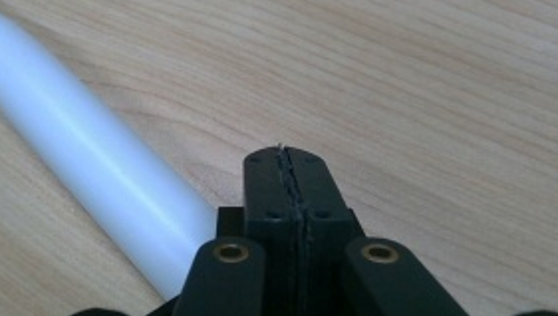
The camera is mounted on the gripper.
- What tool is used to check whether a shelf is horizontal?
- A spirit level.
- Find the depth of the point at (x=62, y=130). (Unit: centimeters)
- 12.6 cm
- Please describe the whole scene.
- A black gripper with its fingers closed together reaches in from the bottom of the view. Beneath it is a light brown surface with a wood-grain pattern. A long, pale bluish-white cylindrical object lies diagonally across the left side.
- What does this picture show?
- It shows a black gripper above a wood-grain surface with a long, pale, smooth object lying on it.
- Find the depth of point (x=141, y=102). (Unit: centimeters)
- 14.5 cm
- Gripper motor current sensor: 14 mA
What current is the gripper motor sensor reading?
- The gripper motor current sensor reads 14 mA.
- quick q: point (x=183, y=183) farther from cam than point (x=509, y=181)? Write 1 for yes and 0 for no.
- 0
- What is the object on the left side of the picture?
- It is a smooth, pale blue-white rod or tube.
